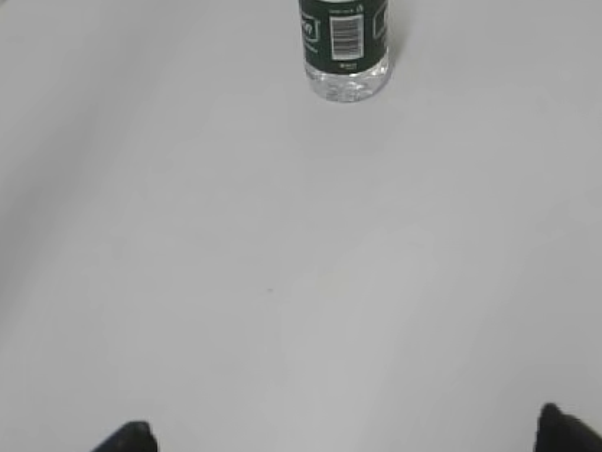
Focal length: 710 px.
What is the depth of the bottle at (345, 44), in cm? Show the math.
Real size ≈ 5.3 cm
Opposite edges: (305, 46), (387, 43)
Size in the image = √((387 - 305)² + (46 - 43)²) = 82 px
Distance = focal length · real size / size in the image = 710 · 5.3 / 82 = 45.9 cm
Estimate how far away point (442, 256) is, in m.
0.394
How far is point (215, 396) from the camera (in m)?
0.346
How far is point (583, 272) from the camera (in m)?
0.384
